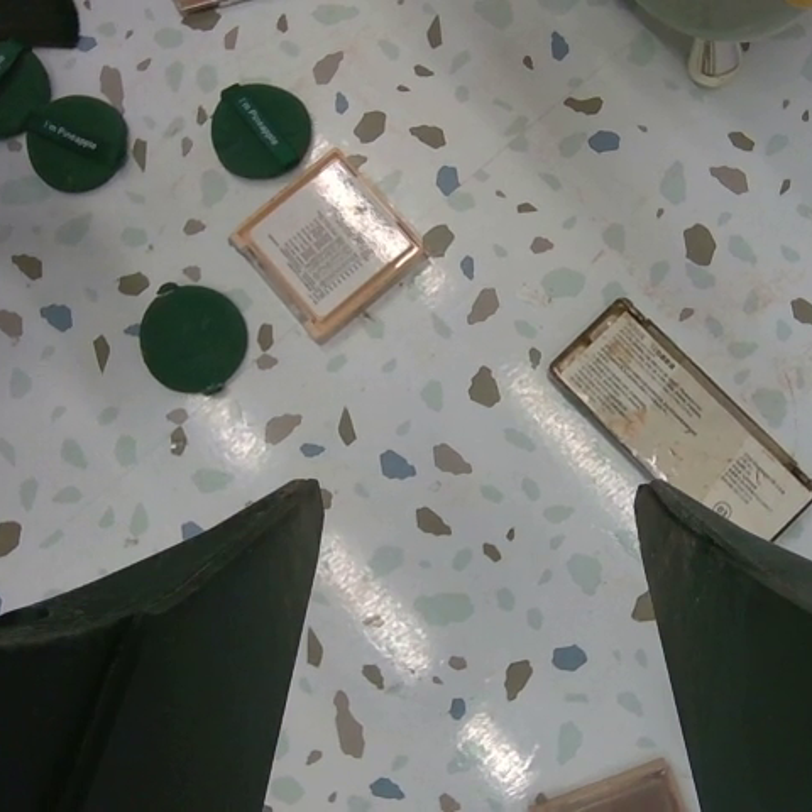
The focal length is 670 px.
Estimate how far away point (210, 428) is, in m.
0.327
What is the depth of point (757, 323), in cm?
32.3
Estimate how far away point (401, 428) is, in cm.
32.4
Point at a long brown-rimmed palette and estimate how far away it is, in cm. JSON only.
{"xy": [680, 415], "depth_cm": 30.8}
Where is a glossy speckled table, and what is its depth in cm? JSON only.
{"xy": [486, 102], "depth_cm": 34.0}
